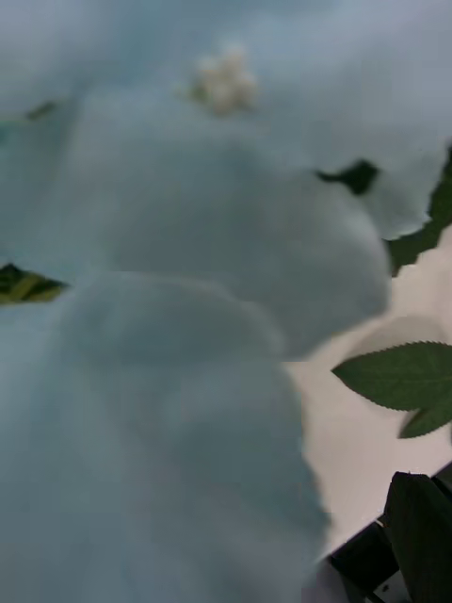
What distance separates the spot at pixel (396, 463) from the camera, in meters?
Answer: About 0.221 meters
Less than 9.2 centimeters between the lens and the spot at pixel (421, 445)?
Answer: Nope
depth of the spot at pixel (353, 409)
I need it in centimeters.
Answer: About 19.9 centimeters
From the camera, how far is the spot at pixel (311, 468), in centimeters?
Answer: About 19.8 centimeters
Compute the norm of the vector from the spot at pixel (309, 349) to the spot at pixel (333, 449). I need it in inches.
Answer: About 2.5 inches
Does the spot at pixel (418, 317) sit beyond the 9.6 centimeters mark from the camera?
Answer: Yep
